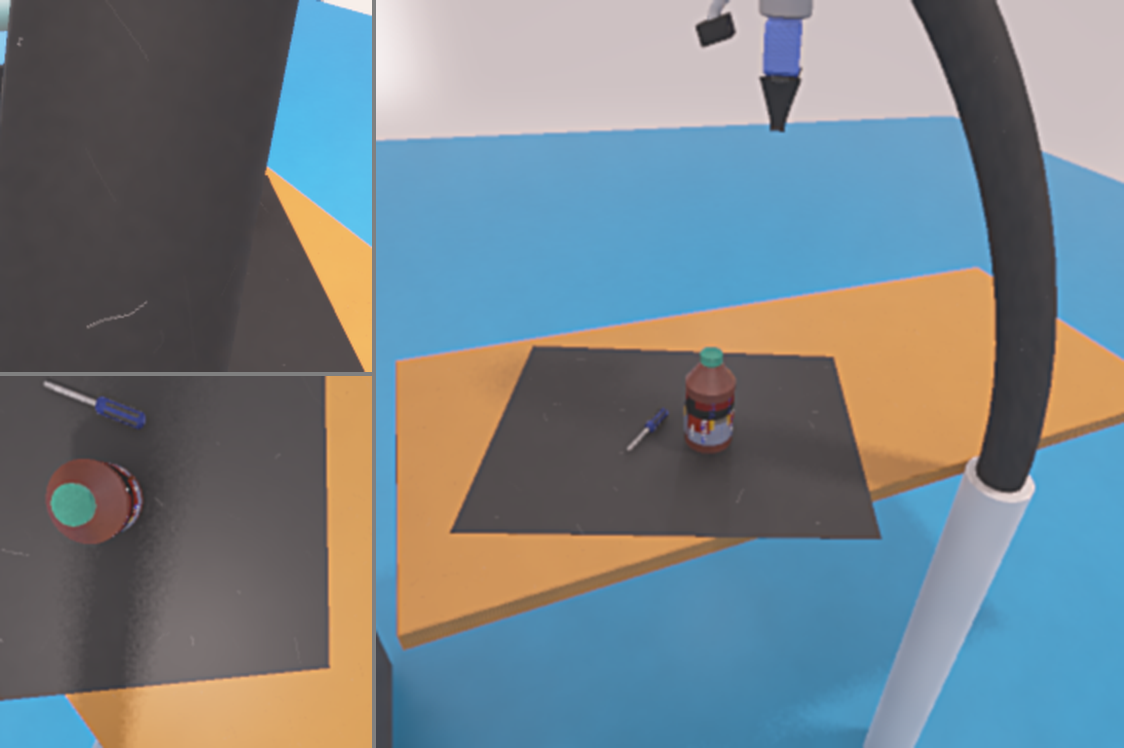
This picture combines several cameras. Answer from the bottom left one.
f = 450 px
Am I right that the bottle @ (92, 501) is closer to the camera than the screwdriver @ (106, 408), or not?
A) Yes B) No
A) Yes
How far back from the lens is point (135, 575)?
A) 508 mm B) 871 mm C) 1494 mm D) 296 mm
A) 508 mm
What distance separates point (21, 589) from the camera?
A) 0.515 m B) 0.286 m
A) 0.515 m
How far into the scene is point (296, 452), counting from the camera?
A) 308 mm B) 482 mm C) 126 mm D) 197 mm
B) 482 mm
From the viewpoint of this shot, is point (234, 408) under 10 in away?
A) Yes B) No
B) No
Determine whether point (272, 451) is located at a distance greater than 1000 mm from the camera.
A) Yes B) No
B) No
